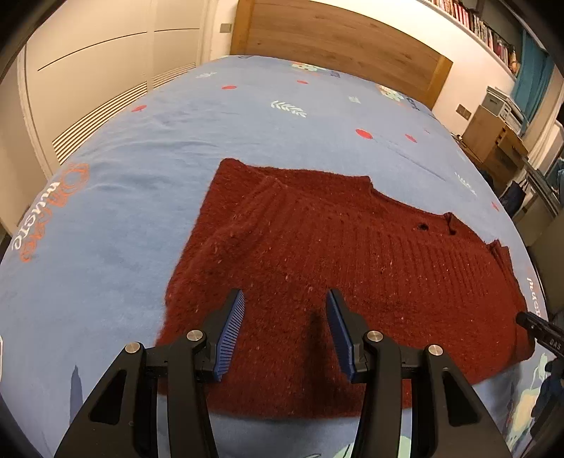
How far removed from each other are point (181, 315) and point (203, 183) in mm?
171

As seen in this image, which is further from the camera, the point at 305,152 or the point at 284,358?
the point at 305,152

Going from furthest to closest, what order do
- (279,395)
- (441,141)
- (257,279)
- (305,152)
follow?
(441,141)
(305,152)
(257,279)
(279,395)

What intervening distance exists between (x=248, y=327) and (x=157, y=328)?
0.287 feet

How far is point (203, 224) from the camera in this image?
16.3 centimetres

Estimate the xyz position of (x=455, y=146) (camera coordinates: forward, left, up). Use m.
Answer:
(0.817, -0.924, 0.500)

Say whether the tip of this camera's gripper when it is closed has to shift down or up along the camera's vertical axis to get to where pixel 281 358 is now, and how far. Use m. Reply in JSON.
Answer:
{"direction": "down", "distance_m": 0.034}

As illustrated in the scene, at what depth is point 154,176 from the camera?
0.762 ft

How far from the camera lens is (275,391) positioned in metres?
0.098

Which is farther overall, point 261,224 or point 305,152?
point 305,152

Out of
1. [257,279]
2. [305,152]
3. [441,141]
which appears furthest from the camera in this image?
[441,141]

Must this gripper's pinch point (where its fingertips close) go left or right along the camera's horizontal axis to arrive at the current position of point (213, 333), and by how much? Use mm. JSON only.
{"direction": "left", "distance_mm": 28}

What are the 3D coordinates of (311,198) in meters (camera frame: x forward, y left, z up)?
(0.209, -0.026, 0.039)

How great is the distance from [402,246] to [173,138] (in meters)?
0.350

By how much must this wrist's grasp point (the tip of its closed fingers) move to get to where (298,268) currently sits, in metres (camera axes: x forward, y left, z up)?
(0.019, -0.010, 0.014)

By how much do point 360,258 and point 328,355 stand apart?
0.084 m

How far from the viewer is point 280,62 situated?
1052 mm

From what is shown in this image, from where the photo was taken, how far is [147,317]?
145mm

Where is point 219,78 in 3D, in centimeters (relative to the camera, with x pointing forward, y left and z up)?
(54.7, 21.7, 52.9)

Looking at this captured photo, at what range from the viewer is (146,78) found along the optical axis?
0.690 meters

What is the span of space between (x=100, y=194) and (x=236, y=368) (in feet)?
0.889

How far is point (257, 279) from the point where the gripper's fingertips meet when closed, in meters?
0.021

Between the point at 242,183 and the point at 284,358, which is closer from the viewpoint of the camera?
the point at 284,358

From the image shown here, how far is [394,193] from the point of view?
1.015ft

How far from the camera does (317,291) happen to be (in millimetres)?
142

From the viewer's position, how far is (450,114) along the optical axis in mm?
1221

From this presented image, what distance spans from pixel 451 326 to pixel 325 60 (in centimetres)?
173.7
